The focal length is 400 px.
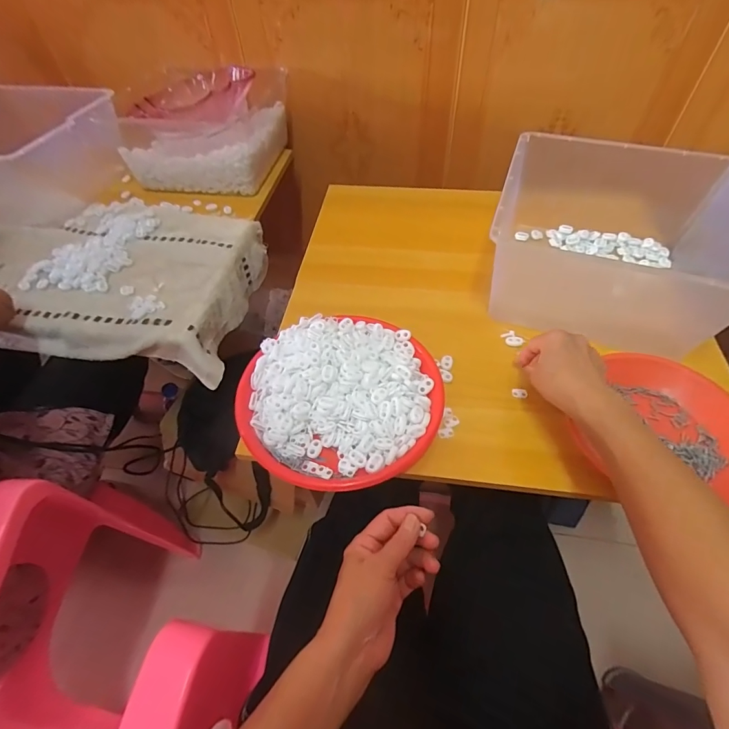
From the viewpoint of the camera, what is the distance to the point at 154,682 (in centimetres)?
33.5

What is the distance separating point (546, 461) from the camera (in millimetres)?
441

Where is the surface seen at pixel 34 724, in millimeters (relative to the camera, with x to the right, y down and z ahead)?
(-417, 456, 509)

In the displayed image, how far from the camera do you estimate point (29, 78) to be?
913mm

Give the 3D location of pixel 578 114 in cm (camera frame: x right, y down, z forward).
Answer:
(42.5, -49.6, 79.8)

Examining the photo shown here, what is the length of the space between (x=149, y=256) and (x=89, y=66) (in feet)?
1.83

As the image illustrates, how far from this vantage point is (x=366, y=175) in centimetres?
94.1

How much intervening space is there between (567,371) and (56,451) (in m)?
0.65

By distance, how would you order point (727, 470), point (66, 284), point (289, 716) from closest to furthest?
point (289, 716) < point (727, 470) < point (66, 284)

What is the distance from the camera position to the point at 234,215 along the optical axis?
0.73 metres

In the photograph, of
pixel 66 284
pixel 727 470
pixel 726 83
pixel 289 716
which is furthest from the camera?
pixel 726 83

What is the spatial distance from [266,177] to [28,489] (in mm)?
649

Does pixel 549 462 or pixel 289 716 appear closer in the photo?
pixel 289 716

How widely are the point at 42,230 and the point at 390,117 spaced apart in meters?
0.70

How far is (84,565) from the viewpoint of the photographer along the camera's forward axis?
0.79m

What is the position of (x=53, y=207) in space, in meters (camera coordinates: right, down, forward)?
(-0.554, -0.281, 0.719)

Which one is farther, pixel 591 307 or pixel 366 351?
pixel 591 307

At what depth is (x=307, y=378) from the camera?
0.47 m

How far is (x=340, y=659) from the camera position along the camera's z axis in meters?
0.30

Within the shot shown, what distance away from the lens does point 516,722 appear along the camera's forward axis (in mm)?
379

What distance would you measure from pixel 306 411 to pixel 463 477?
0.19m

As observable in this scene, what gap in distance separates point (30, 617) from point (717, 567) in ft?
2.27

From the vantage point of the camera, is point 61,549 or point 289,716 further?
point 61,549
